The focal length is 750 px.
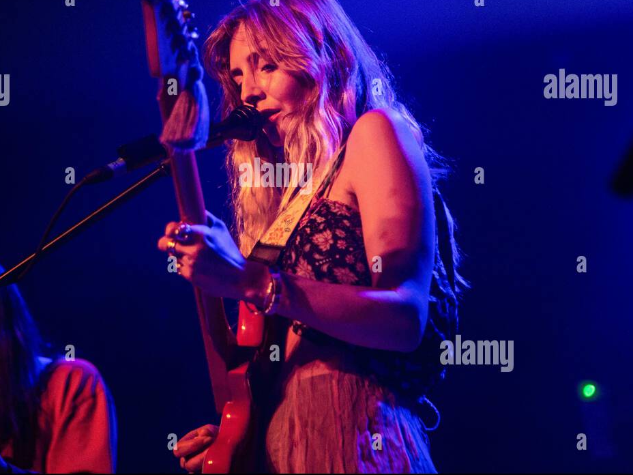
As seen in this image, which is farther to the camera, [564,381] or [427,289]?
[564,381]

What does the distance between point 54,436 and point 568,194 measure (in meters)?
1.69

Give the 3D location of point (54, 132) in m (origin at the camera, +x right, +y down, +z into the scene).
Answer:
(-0.82, -0.33, 2.31)

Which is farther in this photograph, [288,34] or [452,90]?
[452,90]

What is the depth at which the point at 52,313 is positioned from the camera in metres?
2.31

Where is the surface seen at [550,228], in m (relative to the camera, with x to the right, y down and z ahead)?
(0.73, -0.03, 2.39)

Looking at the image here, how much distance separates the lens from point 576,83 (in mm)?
2333

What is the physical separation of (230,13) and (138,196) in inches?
28.0

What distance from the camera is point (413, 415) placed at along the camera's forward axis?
158 cm

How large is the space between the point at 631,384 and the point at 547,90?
3.12ft

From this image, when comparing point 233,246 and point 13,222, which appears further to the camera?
point 13,222

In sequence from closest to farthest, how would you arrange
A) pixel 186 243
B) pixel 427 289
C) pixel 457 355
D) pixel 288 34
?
pixel 186 243, pixel 427 289, pixel 288 34, pixel 457 355

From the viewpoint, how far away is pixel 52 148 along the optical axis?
2308 mm

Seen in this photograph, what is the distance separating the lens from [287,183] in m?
1.84

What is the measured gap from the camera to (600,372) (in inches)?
95.0

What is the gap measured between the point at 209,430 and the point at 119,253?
87 cm

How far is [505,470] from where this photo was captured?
2.38 meters

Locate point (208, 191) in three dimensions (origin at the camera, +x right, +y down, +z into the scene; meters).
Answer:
(-0.33, -0.14, 2.29)

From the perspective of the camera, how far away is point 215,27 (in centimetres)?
202

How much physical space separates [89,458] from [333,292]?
104 cm

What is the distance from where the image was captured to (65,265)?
2319 mm

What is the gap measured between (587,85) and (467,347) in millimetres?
884

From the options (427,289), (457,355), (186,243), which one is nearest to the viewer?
(186,243)
